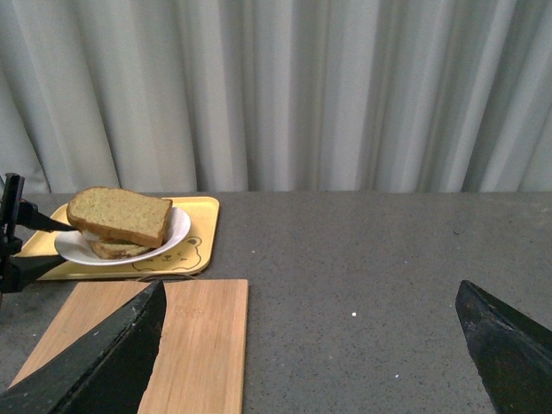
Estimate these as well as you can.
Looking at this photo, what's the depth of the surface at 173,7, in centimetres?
59.7 cm
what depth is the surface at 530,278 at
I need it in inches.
20.4 in
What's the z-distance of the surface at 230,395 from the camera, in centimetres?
34.0 cm
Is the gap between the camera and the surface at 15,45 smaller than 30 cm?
no
